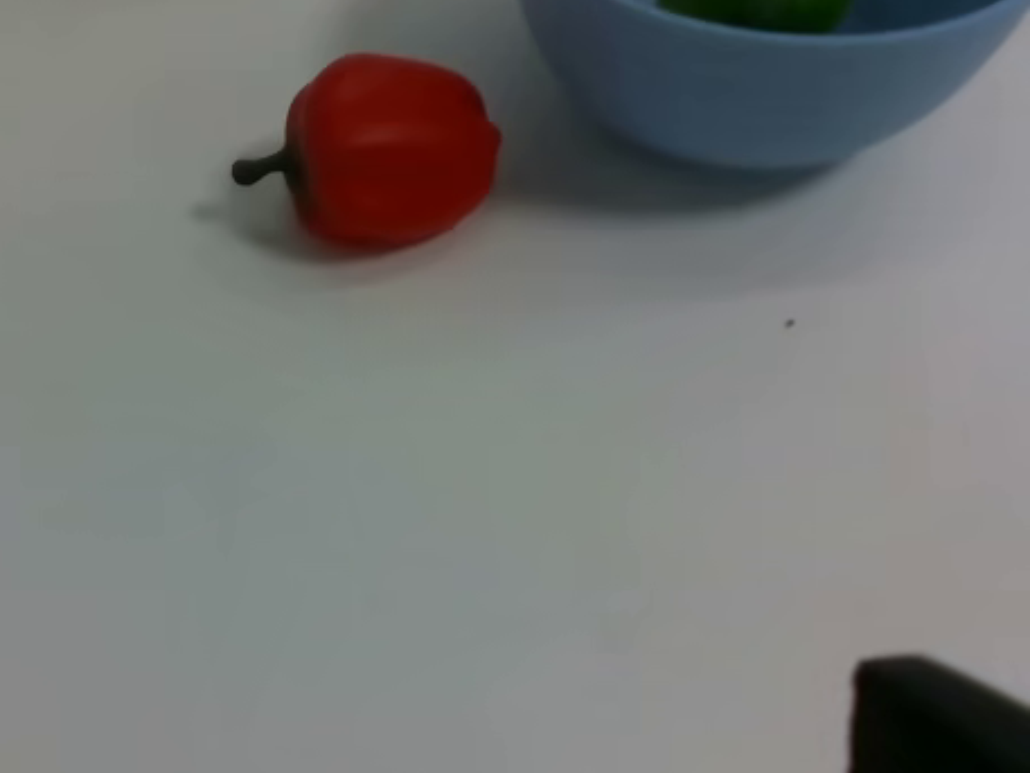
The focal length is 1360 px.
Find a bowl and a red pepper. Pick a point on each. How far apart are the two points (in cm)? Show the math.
Bowl: pixel (702, 93), depth ≈ 45.5 cm
Red pepper: pixel (391, 140), depth ≈ 47.4 cm
Gap in the image plane ≈ 10.2 cm
Depth gap = 47.4 − 45.5 = 1.9 cm
Total distance = √(gap in the image plane² + depth gap²) = √(10.2² + 1.9²) = 10.4 cm
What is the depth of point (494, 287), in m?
0.50
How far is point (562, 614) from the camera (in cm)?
41.0
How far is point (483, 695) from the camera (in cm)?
39.2
